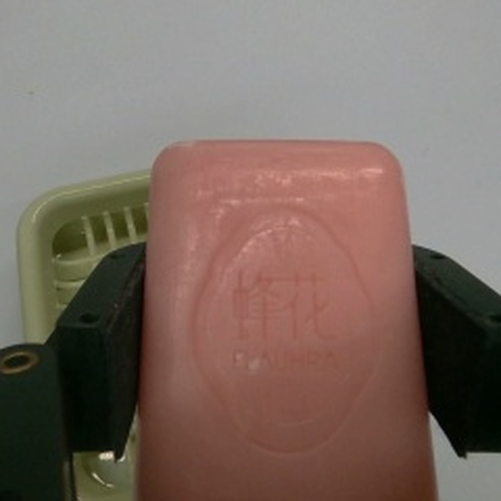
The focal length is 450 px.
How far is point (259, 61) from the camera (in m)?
0.263
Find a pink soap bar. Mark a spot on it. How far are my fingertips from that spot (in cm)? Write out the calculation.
Where the fingertips would meet: pixel (262, 280), depth ≈ 11.4 cm
Pink soap bar: pixel (282, 403), depth ≈ 7.5 cm
Forward = object depth − fingertip depth = 7.5 − 11.4 = -3.9 cm
Right of the fingertips ≈ 0.0 cm
Down from the fingertips ≈ 1.8 cm
Distance = √(forward² + right² + down²) = √((-3.9)² + 0.0² + 1.8²) = 4.3 cm
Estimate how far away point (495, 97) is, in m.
0.257
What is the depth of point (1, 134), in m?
0.233
